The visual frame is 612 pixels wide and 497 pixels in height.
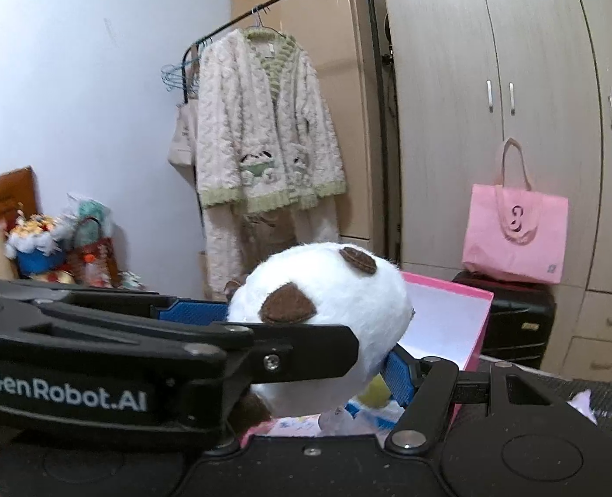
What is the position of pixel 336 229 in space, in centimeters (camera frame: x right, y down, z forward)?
(12.7, -7.9, 136.7)

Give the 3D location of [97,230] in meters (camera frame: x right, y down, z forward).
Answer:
(-0.828, -0.085, 1.104)

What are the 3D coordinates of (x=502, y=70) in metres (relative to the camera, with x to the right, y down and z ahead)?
(0.601, -0.571, 0.768)

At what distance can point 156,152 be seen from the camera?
135.5 centimetres

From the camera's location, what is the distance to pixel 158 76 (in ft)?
4.128

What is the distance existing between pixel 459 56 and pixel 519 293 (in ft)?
2.497

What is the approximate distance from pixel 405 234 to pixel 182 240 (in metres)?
1.044

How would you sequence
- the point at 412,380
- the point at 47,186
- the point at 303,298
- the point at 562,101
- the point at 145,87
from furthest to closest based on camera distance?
the point at 145,87
the point at 47,186
the point at 562,101
the point at 303,298
the point at 412,380

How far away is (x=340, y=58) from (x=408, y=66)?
1.081 ft

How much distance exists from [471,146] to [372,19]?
49.5 centimetres

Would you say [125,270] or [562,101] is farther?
[125,270]

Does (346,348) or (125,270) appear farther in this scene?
(125,270)

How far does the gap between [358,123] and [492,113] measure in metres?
0.525

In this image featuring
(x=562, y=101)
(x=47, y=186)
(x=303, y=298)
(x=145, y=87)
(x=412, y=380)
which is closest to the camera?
(x=412, y=380)

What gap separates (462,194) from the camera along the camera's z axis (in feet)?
3.170

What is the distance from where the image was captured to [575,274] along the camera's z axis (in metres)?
0.800

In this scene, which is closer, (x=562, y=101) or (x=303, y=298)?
(x=303, y=298)

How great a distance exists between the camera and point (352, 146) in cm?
124.4

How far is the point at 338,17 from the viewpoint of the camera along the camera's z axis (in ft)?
3.557

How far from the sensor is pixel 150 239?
4.594 ft

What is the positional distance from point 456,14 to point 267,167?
2.730ft

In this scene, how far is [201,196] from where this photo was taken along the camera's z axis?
939mm

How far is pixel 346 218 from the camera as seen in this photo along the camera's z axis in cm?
135.8
